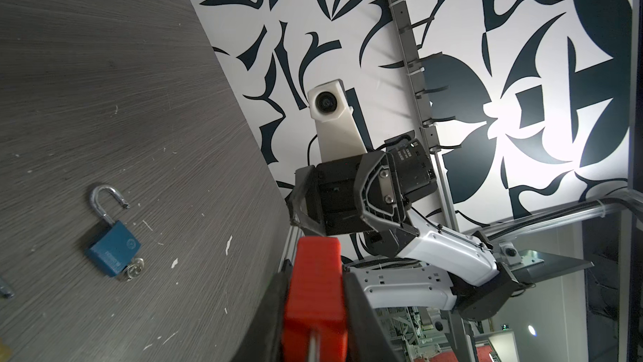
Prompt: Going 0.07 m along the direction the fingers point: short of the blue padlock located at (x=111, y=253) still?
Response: Yes

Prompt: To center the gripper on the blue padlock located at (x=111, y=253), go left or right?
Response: left

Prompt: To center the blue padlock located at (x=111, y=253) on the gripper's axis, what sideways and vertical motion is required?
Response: Left by 0.188 m and down by 0.093 m

